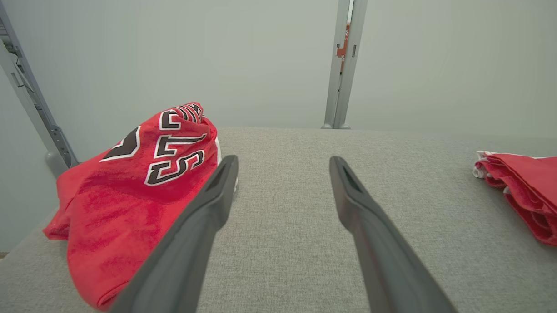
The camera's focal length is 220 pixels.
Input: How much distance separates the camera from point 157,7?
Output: Approximately 594 mm.
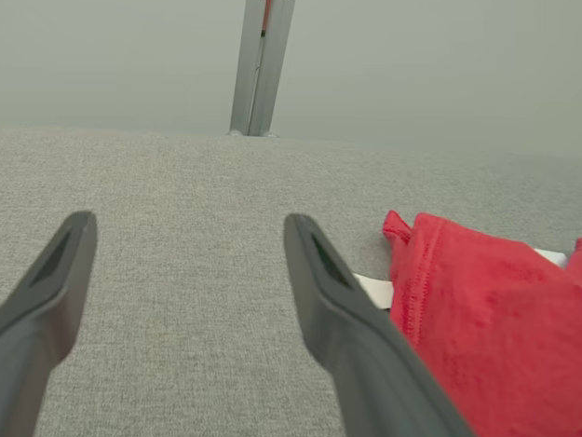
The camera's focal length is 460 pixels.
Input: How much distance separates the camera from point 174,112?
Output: Approximately 757 mm.
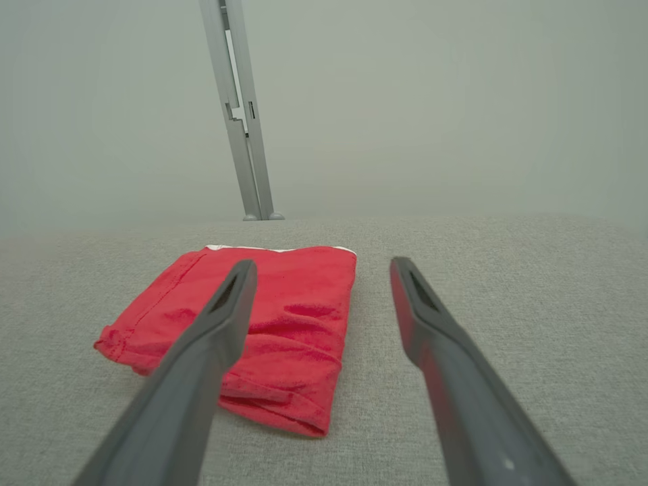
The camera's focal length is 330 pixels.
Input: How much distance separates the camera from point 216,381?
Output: Approximately 76 mm.
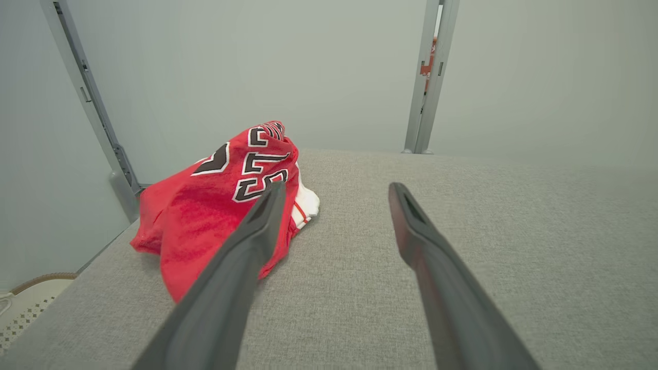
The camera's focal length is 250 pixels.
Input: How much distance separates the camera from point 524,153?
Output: Approximately 776 mm.
